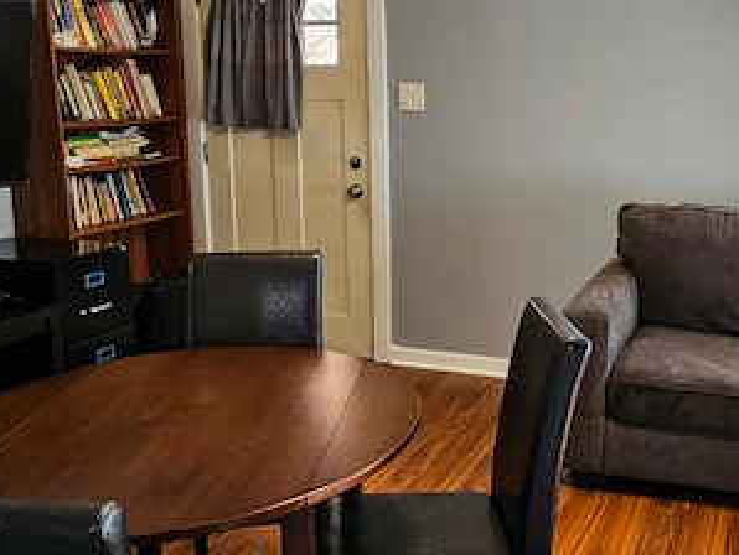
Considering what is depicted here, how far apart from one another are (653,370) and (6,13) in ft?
8.17

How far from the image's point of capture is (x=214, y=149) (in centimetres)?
467

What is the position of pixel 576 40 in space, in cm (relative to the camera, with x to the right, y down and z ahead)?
(88, -100, 388)

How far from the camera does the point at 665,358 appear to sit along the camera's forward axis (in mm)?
3091

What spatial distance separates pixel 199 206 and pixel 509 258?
5.19 feet

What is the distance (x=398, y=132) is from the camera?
14.1ft

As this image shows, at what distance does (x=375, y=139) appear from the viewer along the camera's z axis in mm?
4317

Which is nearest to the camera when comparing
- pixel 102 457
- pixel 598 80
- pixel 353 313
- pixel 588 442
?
pixel 102 457

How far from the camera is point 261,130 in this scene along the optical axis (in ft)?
14.9

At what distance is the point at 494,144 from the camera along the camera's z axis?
13.5ft

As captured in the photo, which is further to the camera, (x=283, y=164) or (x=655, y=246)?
(x=283, y=164)

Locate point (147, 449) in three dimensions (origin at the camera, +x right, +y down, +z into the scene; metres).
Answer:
(-0.40, 0.31, 1.80)

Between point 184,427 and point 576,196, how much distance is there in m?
2.53

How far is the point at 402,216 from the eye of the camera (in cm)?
436

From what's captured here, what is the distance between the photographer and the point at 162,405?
2041 millimetres

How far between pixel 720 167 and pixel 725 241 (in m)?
0.55

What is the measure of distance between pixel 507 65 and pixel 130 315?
6.14ft

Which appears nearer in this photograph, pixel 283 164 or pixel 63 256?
pixel 63 256

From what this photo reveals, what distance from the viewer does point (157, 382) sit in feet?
7.18

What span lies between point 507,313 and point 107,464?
2729 millimetres

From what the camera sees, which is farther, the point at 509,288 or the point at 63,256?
the point at 509,288

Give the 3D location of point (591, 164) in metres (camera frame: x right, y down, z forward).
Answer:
(0.95, -0.48, 3.96)

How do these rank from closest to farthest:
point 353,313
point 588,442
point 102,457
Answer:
point 102,457 < point 588,442 < point 353,313
